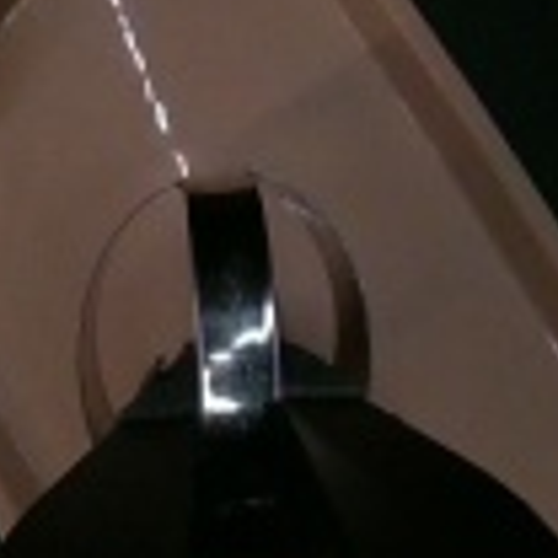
**Estimate the camera's range to the pink plate at 40,131. Tell me briefly.**
Around 22.0 cm.

**Find the distance between point 394,458 and the camera. Tell me briefly.**
Its depth is about 9.9 cm.

**does the camera sit more than 40 cm from point 254,136**
no

**the depth at point 270,158? Tell me briefly.**
Approximately 22.7 cm.

**What's the depth to point 40,131? Tell me briefly.**
22.0 cm, roughly.

**Is distance camera to point 523,190 smaller than 40 cm?**
yes

